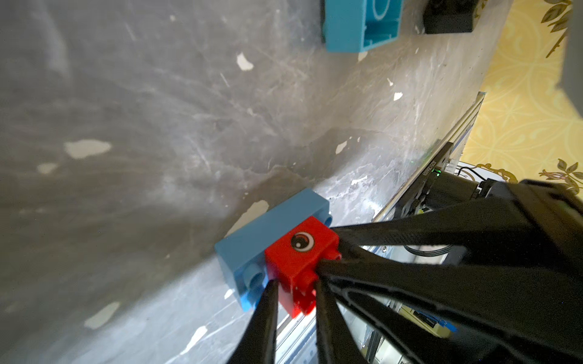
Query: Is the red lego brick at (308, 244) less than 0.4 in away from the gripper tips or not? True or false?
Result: False
